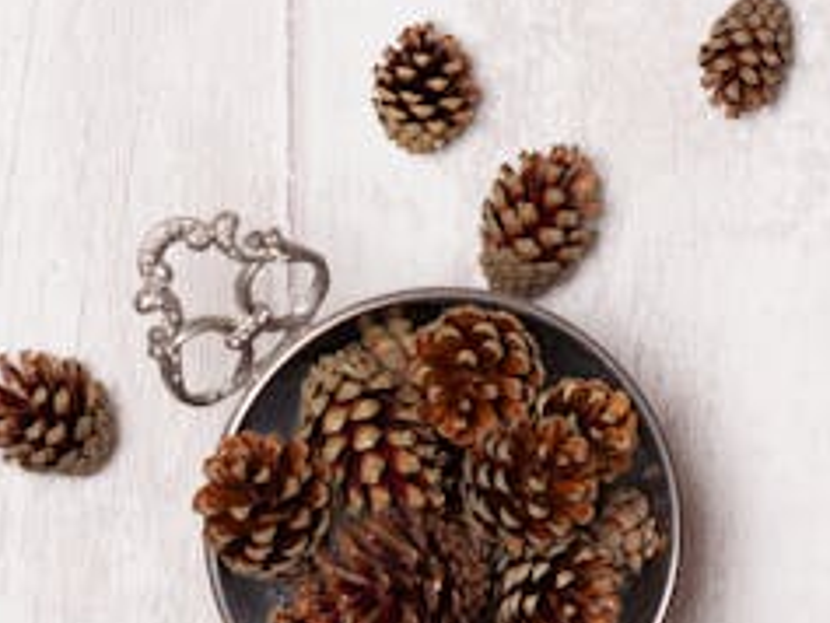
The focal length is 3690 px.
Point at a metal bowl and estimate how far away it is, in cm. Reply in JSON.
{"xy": [558, 362], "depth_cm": 120.0}
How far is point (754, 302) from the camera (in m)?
1.257
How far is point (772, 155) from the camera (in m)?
1.257
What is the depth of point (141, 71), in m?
1.272
